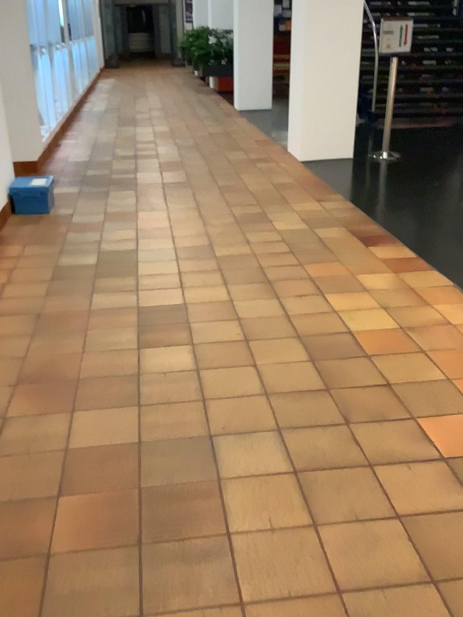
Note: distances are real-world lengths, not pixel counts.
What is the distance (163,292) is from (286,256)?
95 centimetres

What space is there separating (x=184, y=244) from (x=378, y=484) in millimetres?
2633

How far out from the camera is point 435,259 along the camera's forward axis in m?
4.03

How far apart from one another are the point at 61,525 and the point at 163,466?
39 cm

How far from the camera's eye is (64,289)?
3604 millimetres

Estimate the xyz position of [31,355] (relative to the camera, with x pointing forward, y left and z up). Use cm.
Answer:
(287, 90, -21)

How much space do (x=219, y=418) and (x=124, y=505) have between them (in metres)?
0.56

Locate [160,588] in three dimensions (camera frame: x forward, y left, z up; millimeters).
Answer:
(1656, 186, -730)

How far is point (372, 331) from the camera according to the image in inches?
120

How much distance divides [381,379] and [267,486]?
2.75ft

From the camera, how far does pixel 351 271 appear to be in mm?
3822

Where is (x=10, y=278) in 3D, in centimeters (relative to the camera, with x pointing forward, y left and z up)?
(378, 131, 18)

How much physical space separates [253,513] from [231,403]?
64 cm

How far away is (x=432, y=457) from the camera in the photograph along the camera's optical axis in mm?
2143

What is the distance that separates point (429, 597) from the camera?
1.62 meters

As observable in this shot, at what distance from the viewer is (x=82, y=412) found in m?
2.44

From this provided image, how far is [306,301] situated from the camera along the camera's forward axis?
11.2 feet

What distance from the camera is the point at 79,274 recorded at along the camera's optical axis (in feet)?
12.6
